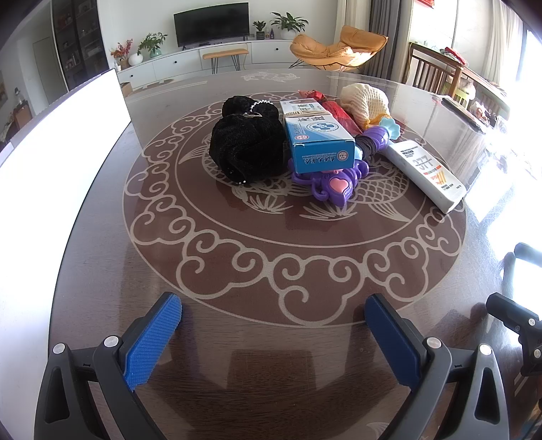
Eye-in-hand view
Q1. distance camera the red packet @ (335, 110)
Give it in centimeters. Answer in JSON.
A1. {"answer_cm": 21.3}

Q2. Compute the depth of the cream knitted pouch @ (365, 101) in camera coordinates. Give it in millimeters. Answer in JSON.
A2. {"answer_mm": 227}

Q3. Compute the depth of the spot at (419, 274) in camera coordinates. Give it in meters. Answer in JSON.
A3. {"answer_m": 0.126}

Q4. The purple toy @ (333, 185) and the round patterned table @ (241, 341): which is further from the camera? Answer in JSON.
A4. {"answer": "purple toy"}

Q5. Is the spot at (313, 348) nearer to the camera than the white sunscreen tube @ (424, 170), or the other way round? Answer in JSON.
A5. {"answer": "spot at (313, 348)"}

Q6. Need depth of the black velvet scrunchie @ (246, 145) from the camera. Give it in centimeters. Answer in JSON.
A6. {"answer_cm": 15.8}

